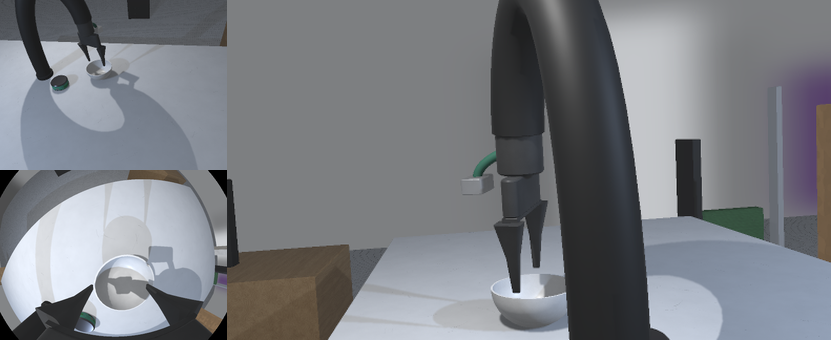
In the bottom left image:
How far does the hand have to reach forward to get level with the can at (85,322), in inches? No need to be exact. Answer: about 1 in
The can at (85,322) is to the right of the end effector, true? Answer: no
